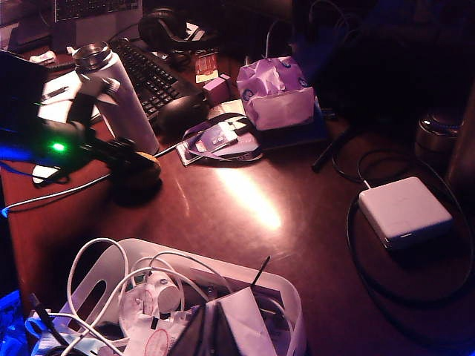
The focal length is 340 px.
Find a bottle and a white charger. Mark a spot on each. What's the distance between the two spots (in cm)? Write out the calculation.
Bottle: pixel (96, 61), depth ≈ 49.5 cm
White charger: pixel (401, 209), depth ≈ 40.7 cm
Gap across the image ≈ 45.4 cm
Depth gap = 49.5 − 40.7 = 8.8 cm
Straight-line distance = √(gap across the image² + depth gap²) = √(45.4² + 8.8²) = 46.2 cm
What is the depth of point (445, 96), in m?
0.562
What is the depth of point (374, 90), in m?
0.614
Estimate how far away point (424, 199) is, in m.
0.411
